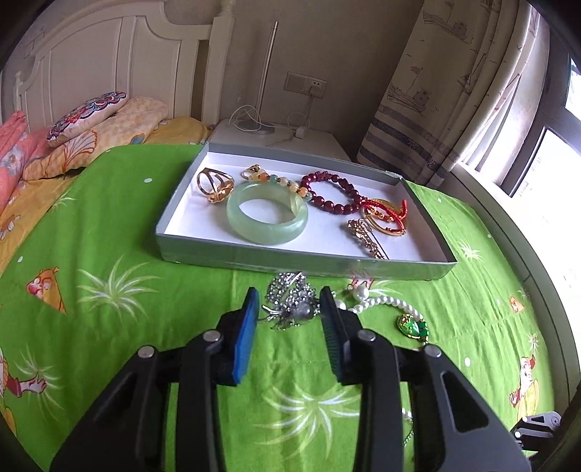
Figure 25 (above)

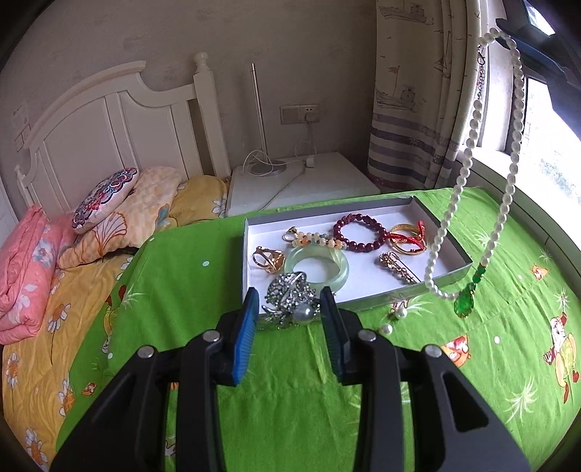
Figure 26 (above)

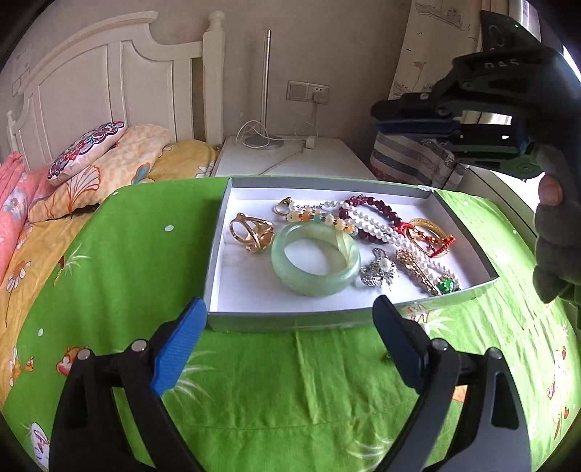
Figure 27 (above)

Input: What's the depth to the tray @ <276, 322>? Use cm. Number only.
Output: 13.5
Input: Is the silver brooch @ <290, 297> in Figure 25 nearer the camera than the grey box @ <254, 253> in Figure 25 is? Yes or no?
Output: Yes
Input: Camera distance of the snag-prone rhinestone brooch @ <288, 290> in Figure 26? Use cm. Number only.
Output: 11.5
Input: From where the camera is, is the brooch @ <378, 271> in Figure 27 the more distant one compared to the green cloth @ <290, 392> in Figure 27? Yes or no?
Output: Yes
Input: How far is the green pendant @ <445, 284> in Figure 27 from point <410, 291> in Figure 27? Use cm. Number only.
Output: 4.5
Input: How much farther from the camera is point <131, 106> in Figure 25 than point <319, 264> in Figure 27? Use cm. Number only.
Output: 37.6
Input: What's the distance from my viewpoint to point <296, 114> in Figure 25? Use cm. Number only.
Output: 87.6
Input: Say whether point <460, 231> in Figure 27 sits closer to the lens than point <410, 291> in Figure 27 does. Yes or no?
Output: No
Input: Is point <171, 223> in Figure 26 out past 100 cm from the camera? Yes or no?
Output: No
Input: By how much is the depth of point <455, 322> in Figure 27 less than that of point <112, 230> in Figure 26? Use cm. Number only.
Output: 41.3
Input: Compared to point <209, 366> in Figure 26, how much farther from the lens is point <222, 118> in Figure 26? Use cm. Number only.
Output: 77.3
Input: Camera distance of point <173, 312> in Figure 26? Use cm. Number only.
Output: 24.4
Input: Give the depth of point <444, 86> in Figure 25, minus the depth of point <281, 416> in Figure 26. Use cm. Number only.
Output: 31.2
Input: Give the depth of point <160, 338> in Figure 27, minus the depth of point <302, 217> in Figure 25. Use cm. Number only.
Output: -13.0
